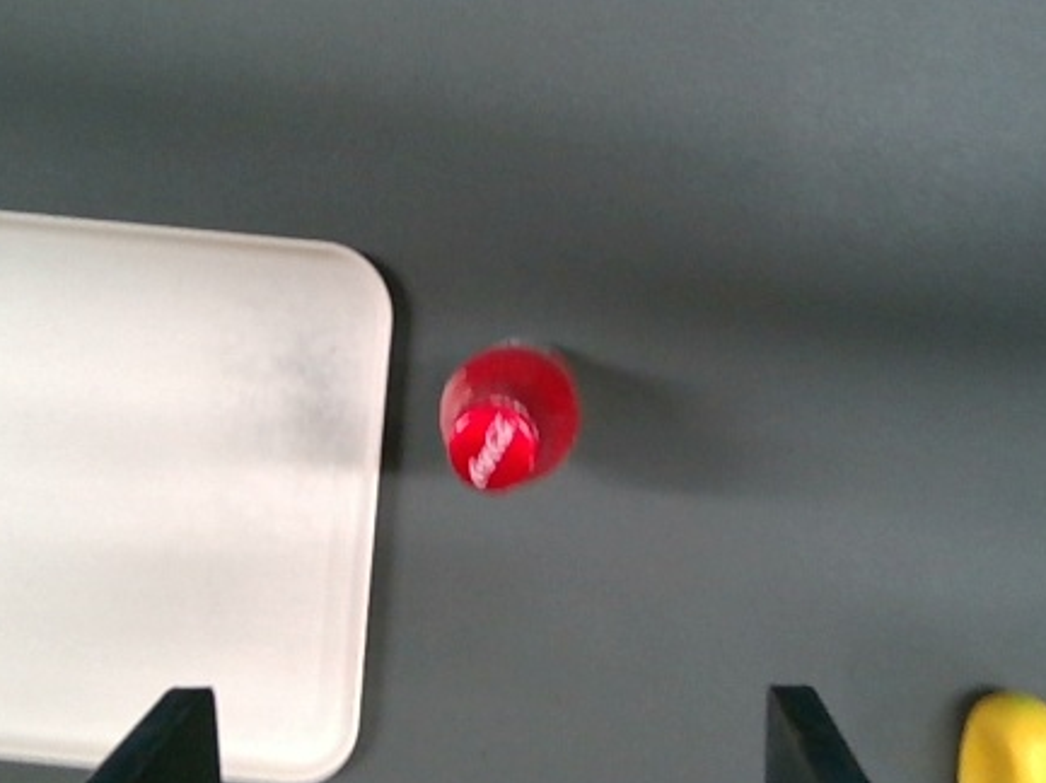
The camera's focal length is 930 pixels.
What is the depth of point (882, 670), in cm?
46.5
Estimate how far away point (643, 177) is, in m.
0.447
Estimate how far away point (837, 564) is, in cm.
46.1
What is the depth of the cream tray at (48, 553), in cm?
46.8
